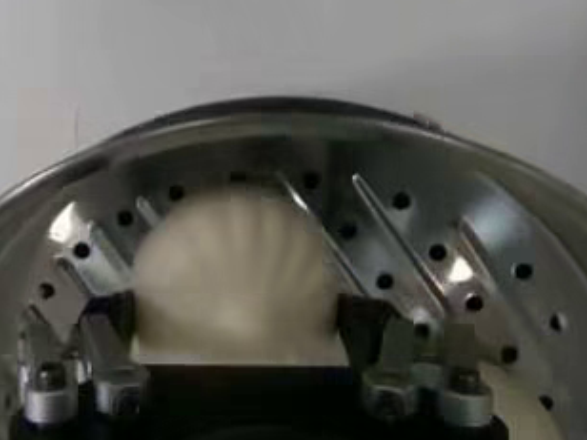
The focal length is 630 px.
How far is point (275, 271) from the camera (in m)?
0.227
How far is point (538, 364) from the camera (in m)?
0.244
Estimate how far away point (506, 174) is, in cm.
19.0
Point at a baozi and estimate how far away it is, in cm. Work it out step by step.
Location: (235, 273)
Endpoints: (132, 276), (336, 276)
Apparent size = 336 − 132 = 204 px
Physical size ≈ 7.6 cm
Distance from the camera = focal length × physical size / apparent size = 630 × 7.6 / 204 = 23.5 cm
